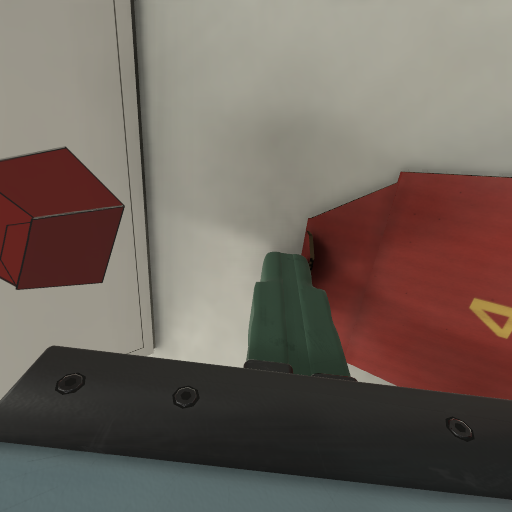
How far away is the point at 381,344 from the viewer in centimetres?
16.2

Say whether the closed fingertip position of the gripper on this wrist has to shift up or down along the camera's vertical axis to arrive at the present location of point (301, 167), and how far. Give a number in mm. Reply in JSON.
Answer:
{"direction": "up", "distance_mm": 48}

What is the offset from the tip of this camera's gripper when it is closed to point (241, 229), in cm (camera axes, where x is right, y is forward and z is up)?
(-2.1, 1.8, 2.2)

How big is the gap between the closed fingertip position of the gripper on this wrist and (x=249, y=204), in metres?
0.039

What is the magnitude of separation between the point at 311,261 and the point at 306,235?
15 millimetres

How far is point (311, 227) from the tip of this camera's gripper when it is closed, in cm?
2.5

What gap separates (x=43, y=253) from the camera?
0.526ft

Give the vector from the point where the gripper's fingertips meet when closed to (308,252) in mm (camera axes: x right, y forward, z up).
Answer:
(11, -5, 9)

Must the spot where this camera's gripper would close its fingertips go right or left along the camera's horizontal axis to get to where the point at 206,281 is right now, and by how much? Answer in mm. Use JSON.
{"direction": "left", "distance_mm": 44}

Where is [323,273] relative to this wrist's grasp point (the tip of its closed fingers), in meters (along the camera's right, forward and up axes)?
(0.021, 0.007, -0.002)

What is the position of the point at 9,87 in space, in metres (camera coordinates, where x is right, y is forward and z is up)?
(-0.100, 0.127, 0.069)

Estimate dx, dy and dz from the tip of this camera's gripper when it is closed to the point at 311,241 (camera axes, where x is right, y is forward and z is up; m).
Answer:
(0.013, -0.005, 0.014)

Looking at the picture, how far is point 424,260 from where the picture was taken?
0.453 feet

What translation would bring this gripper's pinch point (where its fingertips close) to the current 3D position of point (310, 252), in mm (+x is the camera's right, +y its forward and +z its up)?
(12, -7, 9)

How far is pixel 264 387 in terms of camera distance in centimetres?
6.1

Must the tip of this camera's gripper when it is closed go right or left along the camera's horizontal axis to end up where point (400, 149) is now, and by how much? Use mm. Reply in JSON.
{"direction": "right", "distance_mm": 45}

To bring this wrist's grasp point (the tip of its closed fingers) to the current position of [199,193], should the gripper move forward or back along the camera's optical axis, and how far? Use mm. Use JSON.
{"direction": "forward", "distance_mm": 19}

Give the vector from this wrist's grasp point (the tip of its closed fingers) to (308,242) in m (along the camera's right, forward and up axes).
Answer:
(0.012, -0.004, 0.014)
